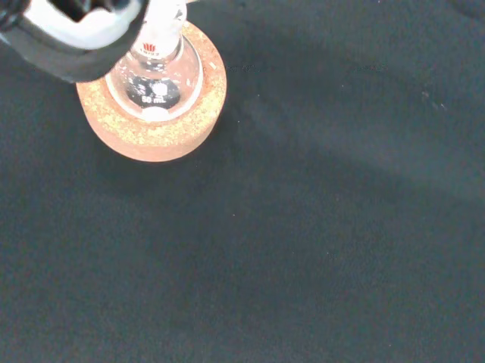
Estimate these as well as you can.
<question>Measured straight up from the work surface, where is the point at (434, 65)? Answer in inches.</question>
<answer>0.0 inches.</answer>
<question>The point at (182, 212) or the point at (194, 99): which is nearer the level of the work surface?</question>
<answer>The point at (182, 212).</answer>
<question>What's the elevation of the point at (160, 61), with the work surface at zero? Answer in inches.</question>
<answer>2.2 inches.</answer>
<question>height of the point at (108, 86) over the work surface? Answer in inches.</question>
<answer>1.3 inches.</answer>
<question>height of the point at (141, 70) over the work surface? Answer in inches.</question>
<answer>1.9 inches.</answer>
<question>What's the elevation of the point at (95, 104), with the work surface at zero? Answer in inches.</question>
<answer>1.2 inches.</answer>
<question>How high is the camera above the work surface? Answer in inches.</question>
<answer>10.4 inches.</answer>
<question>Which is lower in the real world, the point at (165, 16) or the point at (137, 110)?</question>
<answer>The point at (137, 110).</answer>
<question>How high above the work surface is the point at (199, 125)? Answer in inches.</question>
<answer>1.1 inches.</answer>
